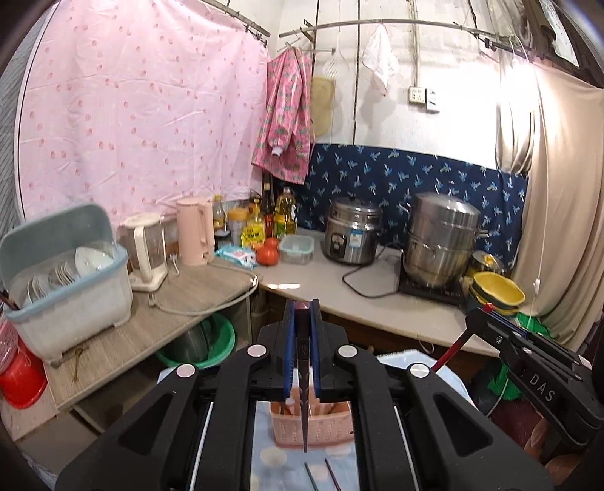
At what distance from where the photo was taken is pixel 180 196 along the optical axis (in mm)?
841

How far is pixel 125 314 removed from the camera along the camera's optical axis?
1.570ft

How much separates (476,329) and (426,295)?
0.716 metres

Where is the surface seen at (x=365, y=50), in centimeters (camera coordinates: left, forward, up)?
(-30.2, 79.2, 93.8)

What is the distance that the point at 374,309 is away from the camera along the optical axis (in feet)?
2.364

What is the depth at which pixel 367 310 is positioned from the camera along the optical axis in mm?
713

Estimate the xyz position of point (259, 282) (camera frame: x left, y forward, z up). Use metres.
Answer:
(0.154, 0.823, -0.135)

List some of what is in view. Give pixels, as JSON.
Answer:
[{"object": "dark chopstick", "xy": [304, 397]}]

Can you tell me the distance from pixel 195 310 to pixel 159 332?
0.132m

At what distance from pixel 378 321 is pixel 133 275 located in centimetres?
82.9

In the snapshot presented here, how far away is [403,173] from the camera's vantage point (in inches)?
39.77

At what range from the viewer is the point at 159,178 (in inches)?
28.38

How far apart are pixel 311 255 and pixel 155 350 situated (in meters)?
0.777

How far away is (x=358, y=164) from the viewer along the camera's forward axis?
1.102 m

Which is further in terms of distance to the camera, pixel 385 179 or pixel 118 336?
pixel 385 179

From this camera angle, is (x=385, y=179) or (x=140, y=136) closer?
(x=140, y=136)

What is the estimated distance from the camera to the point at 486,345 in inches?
20.49

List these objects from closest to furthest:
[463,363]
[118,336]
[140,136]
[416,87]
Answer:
1. [118,336]
2. [140,136]
3. [463,363]
4. [416,87]
